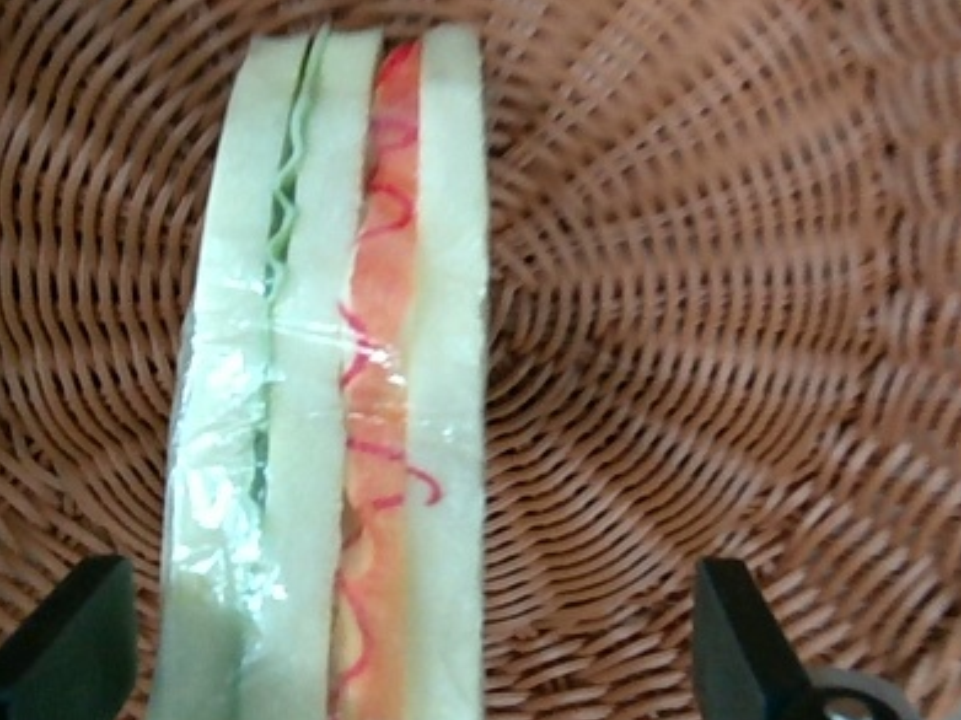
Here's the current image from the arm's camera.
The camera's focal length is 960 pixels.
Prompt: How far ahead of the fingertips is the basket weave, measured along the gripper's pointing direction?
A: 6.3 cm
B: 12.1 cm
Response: A: 6.3 cm

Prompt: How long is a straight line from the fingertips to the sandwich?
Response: 2.6 cm

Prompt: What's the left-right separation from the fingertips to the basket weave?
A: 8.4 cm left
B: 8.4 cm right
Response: B: 8.4 cm right

